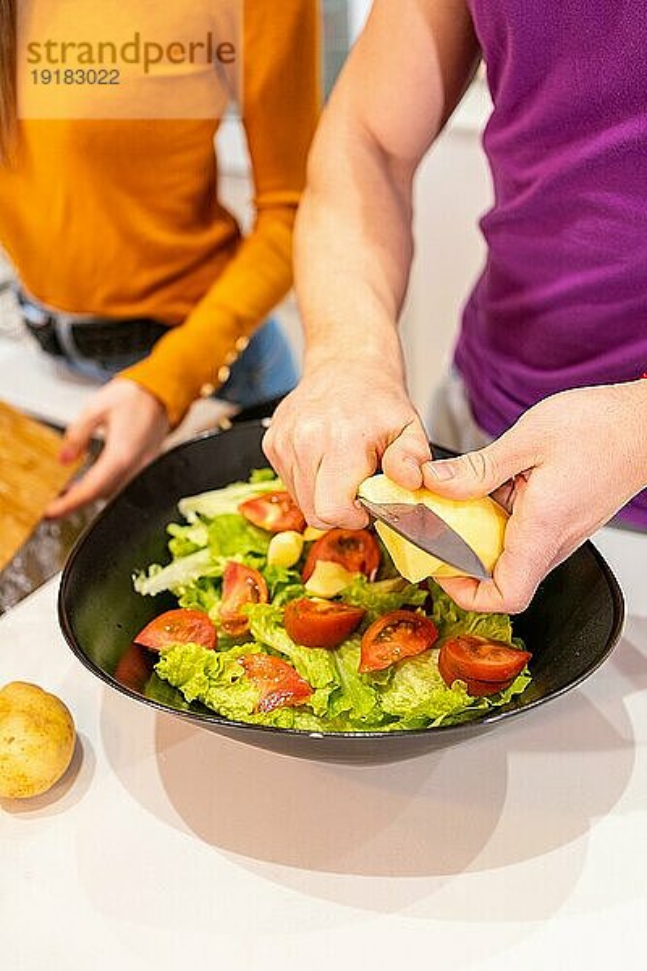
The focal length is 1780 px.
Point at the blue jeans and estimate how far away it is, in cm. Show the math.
Position in the image: (243, 377)
Edges: (23, 309), (295, 371)
Size in pixels = √((295 - 23)² + (371 - 309)²) = 279 px
Real size ≈ 26.8 cm
Distance from the camera = focal length × real size / size in pixels = 1780 × 26.8 / 279 = 171.0 cm
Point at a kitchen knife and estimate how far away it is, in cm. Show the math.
Position in the image: (427, 534)
Edges: (359, 499), (490, 573)
Size in pixels = √((490 - 359)² + (573 - 499)²) = 150 px
Real size ≈ 8.6 cm
Distance from the camera = focal length × real size / size in pixels = 1780 × 8.6 / 150 = 102.1 cm
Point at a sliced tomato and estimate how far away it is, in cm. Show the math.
Position in the image: (481, 662)
Edges: (439, 656), (524, 665)
Size in pixels = √((524 - 439)² + (665 - 656)²) = 85 px
Real size ≈ 5.1 cm
Distance from the camera = focal length × real size / size in pixels = 1780 × 5.1 / 85 = 106.8 cm
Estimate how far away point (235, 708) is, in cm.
106.1
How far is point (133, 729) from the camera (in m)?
1.14
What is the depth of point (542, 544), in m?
1.01
